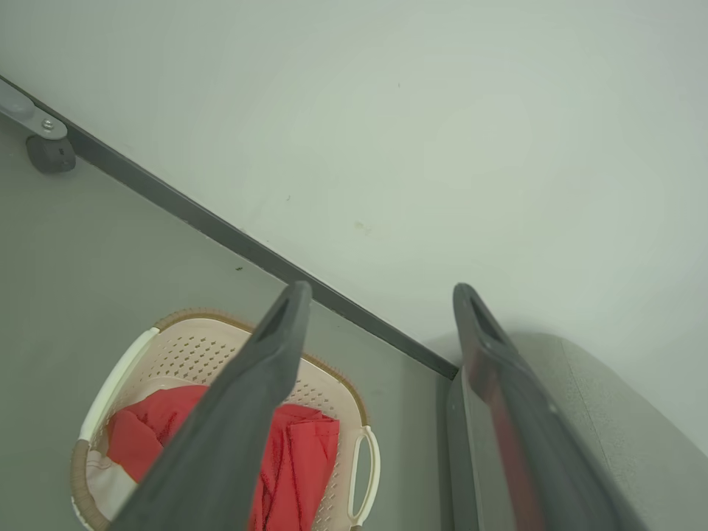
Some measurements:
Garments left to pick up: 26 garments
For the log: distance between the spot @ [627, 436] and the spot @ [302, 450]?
approx. 20.5 inches
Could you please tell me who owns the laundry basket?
I'm sorry, but I can't tell who owns it from the photo.
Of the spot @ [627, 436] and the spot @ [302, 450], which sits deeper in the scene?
the spot @ [627, 436]
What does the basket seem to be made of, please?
It seems to be made of plastic.
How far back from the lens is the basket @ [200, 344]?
approx. 17.4 inches
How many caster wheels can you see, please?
One caster wheel.
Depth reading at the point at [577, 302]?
approx. 26.4 inches
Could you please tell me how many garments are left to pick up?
There are 26 garments left to pick up.
